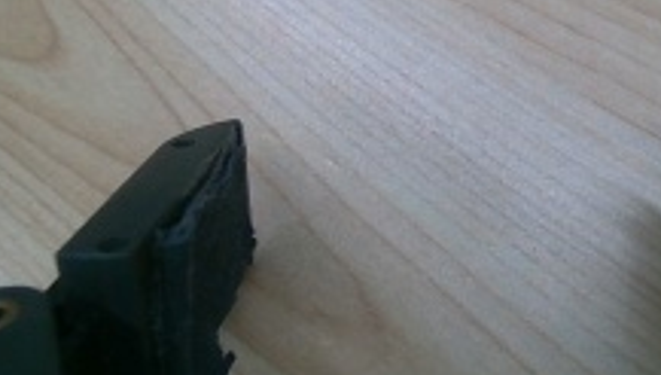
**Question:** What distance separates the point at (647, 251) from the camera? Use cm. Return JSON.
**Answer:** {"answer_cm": 10.3}

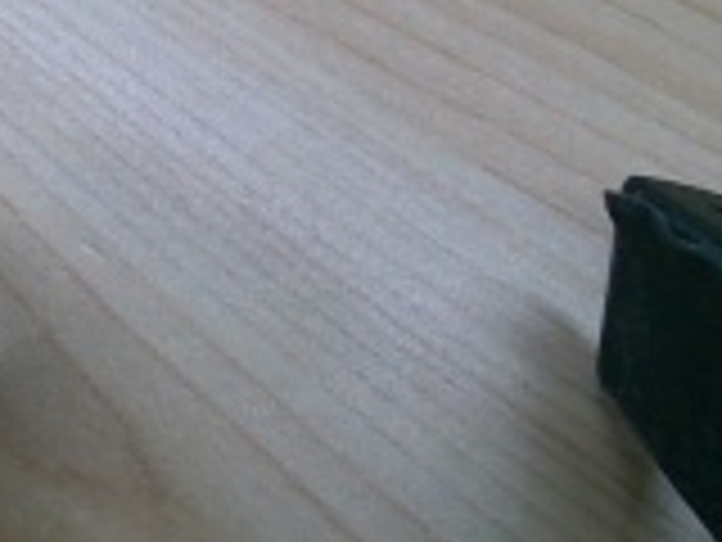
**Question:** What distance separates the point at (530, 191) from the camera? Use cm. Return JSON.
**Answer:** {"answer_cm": 12.3}

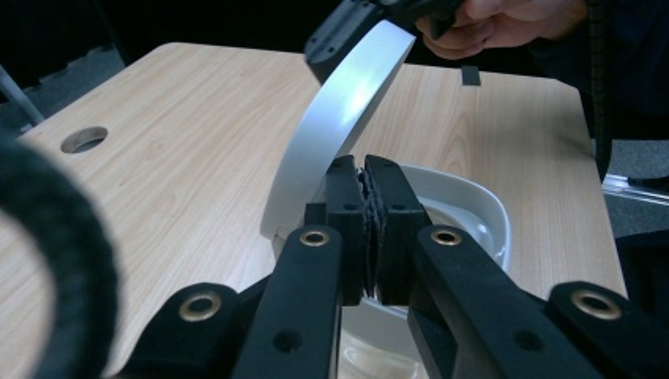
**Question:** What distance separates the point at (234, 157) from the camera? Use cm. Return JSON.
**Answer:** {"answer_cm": 34.6}

